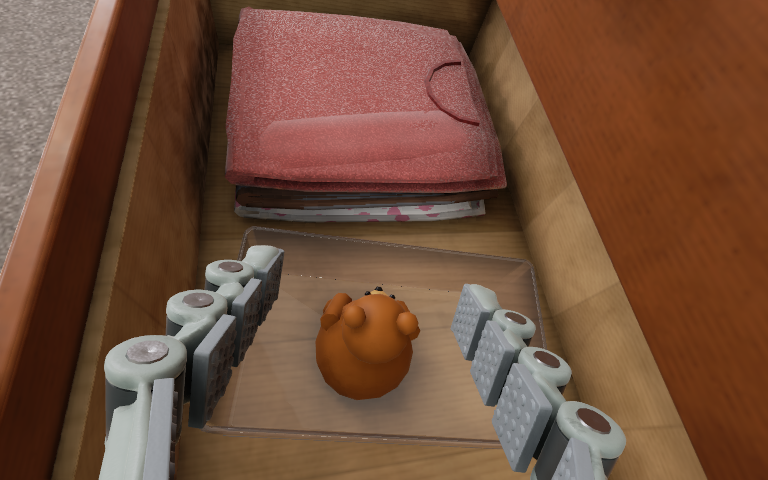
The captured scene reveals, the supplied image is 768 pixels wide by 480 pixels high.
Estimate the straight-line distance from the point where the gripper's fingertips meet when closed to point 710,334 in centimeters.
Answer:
14.1

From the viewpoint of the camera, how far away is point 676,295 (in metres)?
0.17

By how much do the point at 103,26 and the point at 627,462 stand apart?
0.50m

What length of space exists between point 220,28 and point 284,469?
1.705 ft

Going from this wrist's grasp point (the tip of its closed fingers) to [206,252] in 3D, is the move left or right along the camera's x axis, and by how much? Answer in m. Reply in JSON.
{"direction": "left", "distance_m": 0.171}

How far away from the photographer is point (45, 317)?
6.33 inches

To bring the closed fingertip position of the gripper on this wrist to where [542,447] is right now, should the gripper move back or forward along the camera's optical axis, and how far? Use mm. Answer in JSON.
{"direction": "back", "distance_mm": 44}

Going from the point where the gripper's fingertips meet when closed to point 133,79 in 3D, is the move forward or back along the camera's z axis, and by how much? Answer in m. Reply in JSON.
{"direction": "forward", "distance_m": 0.111}

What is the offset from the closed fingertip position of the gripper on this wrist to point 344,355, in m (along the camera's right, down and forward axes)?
(-0.024, 0.059, 0.136)

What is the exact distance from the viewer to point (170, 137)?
30.3 cm

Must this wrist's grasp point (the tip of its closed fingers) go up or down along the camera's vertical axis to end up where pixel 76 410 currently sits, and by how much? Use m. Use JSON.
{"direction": "down", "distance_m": 0.051}

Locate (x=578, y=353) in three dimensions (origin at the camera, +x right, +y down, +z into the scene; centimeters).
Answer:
(19.2, 11.2, 37.9)

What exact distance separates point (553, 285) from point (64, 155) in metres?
0.42

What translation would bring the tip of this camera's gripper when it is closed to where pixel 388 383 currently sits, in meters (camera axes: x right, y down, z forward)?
(0.008, 0.086, 0.151)

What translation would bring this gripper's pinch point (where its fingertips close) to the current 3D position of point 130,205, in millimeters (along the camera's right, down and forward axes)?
(-144, -46, 78)

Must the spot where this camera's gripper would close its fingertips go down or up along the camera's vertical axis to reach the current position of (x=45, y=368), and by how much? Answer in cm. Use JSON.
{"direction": "down", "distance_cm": 2.8}

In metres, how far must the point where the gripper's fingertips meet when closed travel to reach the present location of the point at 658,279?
0.14

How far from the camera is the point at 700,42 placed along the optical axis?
15.9 centimetres

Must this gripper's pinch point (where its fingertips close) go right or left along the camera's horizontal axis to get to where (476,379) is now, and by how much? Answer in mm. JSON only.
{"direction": "right", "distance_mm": 37}

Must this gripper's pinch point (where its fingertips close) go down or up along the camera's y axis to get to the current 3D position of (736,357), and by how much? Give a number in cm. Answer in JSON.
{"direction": "down", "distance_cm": 2.0}
